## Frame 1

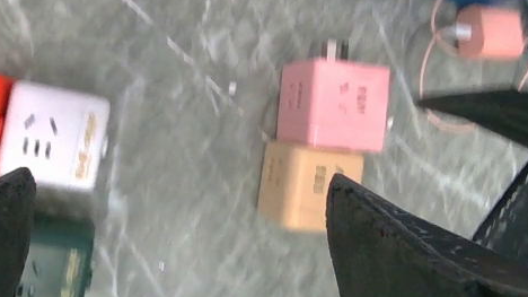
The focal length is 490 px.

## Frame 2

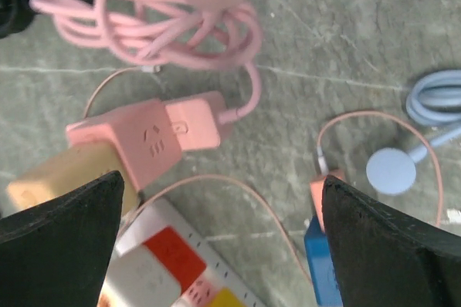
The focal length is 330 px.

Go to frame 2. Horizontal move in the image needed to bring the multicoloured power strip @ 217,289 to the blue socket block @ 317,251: right.
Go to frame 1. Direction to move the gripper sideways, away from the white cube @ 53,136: right.
